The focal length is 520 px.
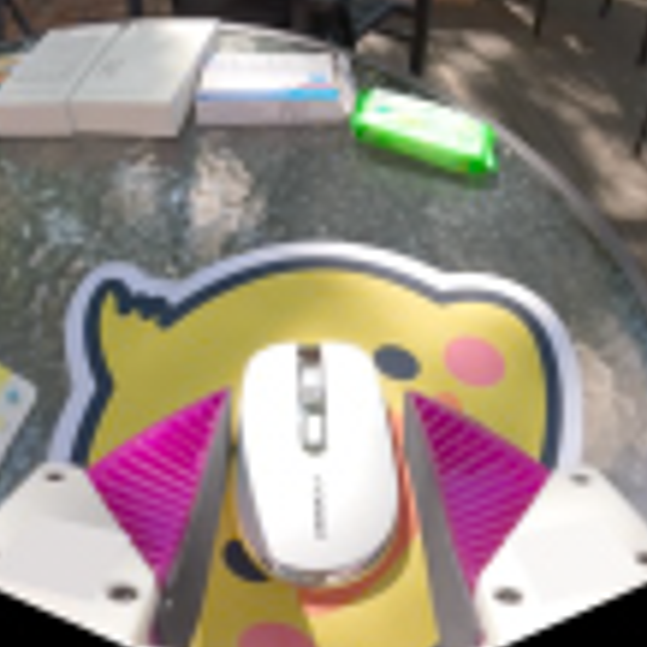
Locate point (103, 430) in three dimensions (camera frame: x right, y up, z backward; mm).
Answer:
(-92, -50, -206)

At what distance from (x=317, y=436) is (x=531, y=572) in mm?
114

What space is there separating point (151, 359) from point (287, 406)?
0.237 feet

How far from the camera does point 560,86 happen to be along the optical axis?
5.388ft

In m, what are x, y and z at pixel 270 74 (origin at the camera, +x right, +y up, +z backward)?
(-0.037, 0.169, -0.326)

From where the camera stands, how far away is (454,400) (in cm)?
22.0

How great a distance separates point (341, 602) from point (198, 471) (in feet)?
0.315

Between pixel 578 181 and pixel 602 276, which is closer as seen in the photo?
pixel 602 276

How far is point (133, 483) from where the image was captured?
0.108 meters

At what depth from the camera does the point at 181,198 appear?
0.925ft

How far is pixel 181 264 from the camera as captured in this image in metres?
0.257

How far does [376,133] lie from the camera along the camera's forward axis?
0.985 ft

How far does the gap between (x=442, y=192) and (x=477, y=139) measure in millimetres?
45

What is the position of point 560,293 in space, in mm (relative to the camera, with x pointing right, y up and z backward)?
(122, 11, -250)

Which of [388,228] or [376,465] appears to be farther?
[388,228]

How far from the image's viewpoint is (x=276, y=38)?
0.380 meters

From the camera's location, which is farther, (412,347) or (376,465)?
(412,347)

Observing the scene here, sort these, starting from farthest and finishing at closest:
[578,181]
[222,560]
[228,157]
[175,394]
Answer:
[578,181], [228,157], [175,394], [222,560]

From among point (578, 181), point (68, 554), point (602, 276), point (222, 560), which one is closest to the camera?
point (68, 554)

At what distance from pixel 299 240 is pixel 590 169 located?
56.97 inches

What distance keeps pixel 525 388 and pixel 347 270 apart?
0.340 feet

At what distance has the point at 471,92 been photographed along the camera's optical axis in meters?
1.592

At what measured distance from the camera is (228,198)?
0.928 ft
